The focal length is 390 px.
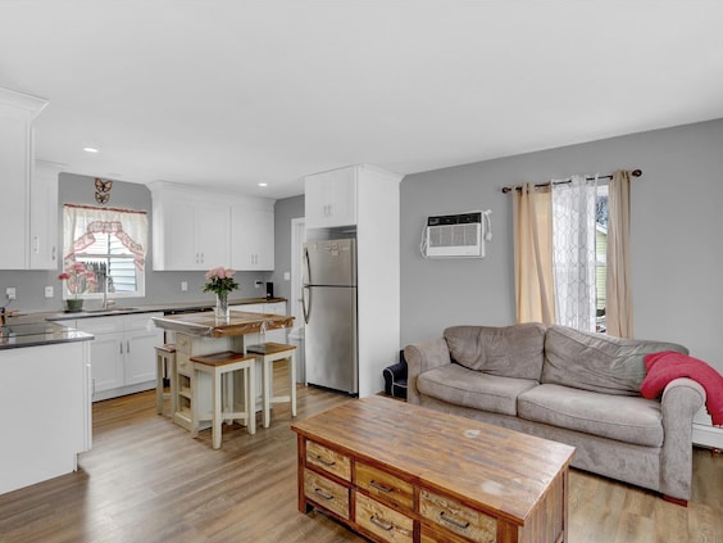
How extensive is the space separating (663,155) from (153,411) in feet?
16.5

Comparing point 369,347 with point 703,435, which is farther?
point 369,347

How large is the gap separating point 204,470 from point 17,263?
1862 millimetres

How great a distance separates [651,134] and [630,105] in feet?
2.25

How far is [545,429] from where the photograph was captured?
2681 mm

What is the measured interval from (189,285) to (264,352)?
8.44ft

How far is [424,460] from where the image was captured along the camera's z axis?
5.80ft

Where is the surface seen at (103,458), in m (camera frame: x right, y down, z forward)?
(-1.85, 1.34, 2.87)

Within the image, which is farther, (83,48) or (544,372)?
(544,372)

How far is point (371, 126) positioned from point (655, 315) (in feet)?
9.00

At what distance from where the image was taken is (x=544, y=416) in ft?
8.67

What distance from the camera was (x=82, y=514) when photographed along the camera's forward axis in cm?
223

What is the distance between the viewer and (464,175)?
4.13 metres

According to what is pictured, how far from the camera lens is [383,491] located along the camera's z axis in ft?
5.89

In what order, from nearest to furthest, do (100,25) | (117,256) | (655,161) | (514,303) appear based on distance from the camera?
1. (100,25)
2. (655,161)
3. (514,303)
4. (117,256)

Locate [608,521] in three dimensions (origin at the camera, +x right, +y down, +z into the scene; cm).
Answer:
(135, 136, 205)

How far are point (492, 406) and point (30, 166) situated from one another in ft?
12.0

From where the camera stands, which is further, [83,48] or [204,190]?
[204,190]

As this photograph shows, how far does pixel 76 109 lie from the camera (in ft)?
9.12

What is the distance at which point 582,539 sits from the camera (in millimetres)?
1927

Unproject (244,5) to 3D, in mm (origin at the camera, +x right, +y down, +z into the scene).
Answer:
(-495, -1127, 1670)

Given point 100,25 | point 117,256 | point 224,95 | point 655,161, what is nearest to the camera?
point 100,25

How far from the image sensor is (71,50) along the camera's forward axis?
2042 mm
